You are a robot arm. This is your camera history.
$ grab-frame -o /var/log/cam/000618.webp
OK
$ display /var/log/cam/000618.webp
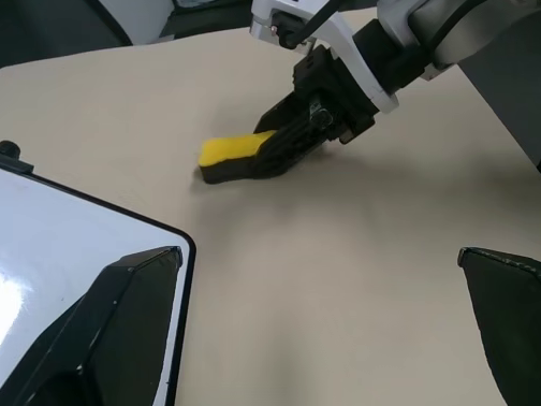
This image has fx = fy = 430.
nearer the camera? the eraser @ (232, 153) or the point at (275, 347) the point at (275, 347)
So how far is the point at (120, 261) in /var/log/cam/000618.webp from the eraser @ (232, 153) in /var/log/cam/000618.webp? 10.2 inches
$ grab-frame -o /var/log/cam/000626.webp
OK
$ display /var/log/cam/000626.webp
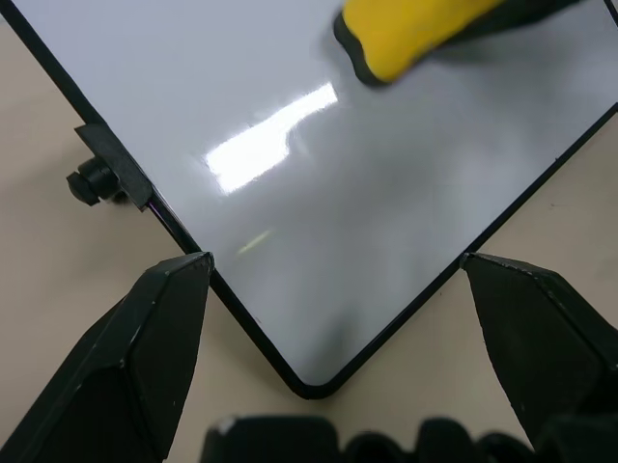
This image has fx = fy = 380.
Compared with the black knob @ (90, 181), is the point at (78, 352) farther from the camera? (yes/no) no
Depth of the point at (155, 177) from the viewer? 4.9 inches
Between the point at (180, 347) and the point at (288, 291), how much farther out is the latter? 2.1 inches
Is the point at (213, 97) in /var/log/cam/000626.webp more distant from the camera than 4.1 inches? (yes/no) yes
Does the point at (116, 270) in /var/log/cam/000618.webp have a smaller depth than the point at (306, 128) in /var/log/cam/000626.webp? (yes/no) yes
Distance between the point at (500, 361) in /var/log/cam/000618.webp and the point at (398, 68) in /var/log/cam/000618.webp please 9.1 inches
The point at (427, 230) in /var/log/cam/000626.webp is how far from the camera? 6.1 inches
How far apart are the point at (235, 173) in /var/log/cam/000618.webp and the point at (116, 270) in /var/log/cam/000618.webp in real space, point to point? 10.4 inches
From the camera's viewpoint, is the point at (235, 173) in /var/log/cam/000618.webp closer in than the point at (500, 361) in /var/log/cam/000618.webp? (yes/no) no
